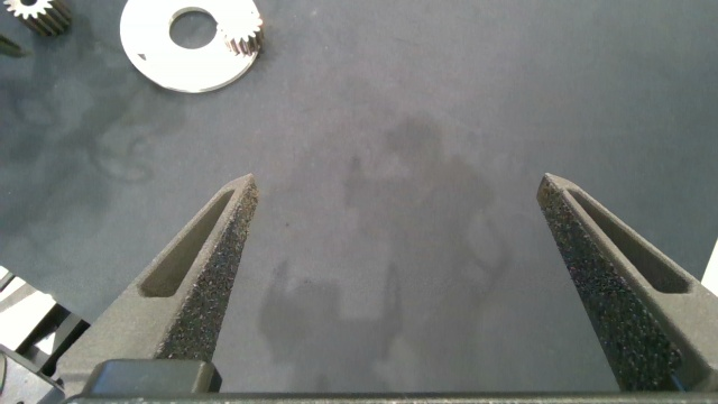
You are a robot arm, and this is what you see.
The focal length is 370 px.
How far away does the disc at (157, 56) sit from the point where this was shot? [cm] Roughly is fine.
Answer:
36 centimeters.
Depth of the spot at (193, 141) from the viewer? [cm] Roughly is fine.
Answer:
36 centimeters.
how far away is the spot at (202, 288) from the camera in this shot
[cm] Roughly is fine.
Answer:
8 centimeters.
Give me the depth of the spot at (290, 314). [cm] Roughly is fine.
Answer:
34 centimeters.
